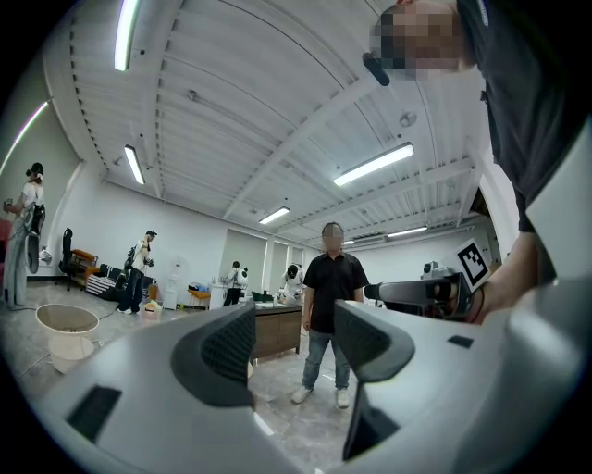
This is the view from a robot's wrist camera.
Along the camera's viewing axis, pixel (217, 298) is 310 centimeters out.
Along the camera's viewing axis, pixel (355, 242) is 484 centimeters out.
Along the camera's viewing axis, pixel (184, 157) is 189 centimeters out.
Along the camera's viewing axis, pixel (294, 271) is 222 centimeters out.
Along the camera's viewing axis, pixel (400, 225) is 348 centimeters out.
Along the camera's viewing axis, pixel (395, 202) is 286 centimeters out.
